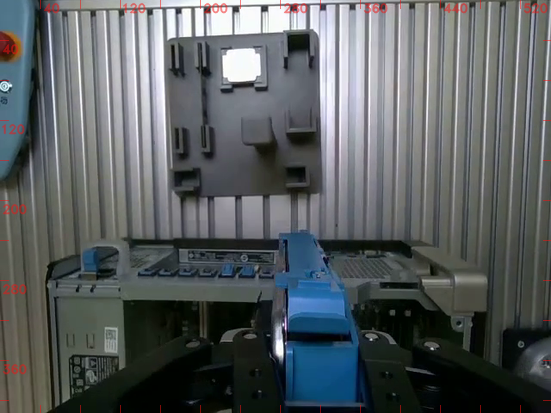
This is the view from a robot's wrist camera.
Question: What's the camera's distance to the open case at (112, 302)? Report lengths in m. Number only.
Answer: 0.324

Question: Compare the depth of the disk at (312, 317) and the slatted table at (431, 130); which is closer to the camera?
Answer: disk

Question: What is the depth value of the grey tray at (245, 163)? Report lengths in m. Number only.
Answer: 0.468

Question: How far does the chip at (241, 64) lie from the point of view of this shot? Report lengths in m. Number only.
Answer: 0.446

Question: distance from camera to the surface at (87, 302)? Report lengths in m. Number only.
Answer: 0.324

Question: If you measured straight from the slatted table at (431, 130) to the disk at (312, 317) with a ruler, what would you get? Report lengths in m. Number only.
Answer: 0.430

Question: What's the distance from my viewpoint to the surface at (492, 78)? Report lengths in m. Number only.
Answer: 0.458

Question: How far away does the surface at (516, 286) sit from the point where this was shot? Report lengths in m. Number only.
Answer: 0.477

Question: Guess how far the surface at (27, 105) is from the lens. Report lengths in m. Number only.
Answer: 0.450

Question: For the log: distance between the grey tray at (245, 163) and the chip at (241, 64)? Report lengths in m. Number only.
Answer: 0.129

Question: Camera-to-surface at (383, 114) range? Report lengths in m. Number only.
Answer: 0.464

